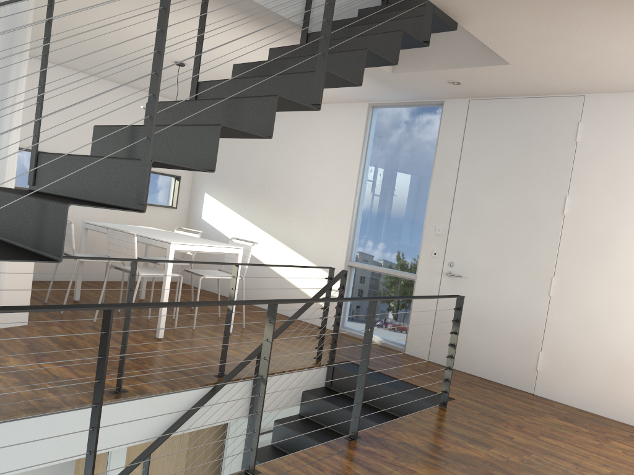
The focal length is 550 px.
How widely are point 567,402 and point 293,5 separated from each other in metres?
3.23

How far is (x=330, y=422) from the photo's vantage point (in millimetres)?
3704

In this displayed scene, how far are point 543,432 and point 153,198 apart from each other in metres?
5.05

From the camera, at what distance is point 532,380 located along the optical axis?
13.3 ft

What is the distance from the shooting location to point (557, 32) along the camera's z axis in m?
2.88

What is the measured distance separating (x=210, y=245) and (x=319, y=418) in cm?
155

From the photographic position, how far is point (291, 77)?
2370 mm

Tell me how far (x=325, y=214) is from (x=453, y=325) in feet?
7.63

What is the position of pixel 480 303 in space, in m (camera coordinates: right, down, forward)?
(1.29, 0.41, 4.34)

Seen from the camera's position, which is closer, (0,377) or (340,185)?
(0,377)

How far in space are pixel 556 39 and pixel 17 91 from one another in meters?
2.88

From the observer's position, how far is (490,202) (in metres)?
4.32

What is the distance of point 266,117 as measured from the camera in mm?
2103

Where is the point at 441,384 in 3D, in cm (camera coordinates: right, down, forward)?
(89, 95, 394)

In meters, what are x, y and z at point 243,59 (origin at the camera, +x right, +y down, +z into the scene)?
(-0.58, -1.51, 4.30)

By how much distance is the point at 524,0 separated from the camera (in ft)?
8.43

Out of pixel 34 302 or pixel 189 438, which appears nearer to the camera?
pixel 189 438

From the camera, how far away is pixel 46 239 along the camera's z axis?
5.33 ft

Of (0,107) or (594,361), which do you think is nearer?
(0,107)

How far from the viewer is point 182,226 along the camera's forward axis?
22.6 feet

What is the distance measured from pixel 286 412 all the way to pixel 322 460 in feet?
8.98

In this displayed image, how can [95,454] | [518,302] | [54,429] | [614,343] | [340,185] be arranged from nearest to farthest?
[95,454] < [54,429] < [614,343] < [518,302] < [340,185]

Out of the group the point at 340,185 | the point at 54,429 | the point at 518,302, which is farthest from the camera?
the point at 340,185
